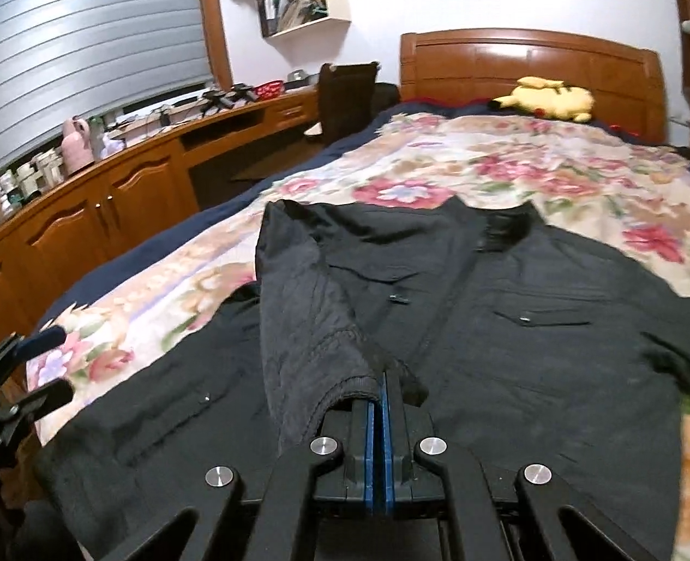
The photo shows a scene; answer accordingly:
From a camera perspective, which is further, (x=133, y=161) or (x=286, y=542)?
(x=133, y=161)

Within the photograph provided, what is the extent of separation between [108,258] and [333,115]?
42.10 inches

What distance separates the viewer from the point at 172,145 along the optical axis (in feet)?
3.888

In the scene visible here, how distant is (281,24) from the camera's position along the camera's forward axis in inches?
72.71

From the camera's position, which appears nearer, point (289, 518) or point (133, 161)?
point (289, 518)

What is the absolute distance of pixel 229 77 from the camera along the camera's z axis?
5.850ft

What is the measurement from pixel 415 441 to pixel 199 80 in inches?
85.54

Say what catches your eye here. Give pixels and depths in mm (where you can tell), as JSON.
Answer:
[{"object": "large black jacket", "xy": [542, 359]}, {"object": "wooden desk", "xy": [133, 185], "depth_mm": 1084}, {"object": "floral bedspread", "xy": [542, 168]}, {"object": "chair", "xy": [348, 97]}]

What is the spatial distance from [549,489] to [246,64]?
2.404 metres

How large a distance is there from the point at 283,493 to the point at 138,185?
1363mm

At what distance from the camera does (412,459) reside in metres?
0.071

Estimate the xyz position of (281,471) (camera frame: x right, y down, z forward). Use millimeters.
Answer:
(-15, 41, 65)

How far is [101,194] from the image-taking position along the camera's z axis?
98.1 centimetres

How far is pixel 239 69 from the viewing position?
181.7 cm

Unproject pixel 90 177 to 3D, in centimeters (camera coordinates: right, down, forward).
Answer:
(-91.3, -36.0, 92.8)

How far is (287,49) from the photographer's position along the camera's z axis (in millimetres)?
1995

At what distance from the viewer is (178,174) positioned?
48.97 inches

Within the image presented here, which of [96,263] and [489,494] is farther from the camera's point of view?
[96,263]
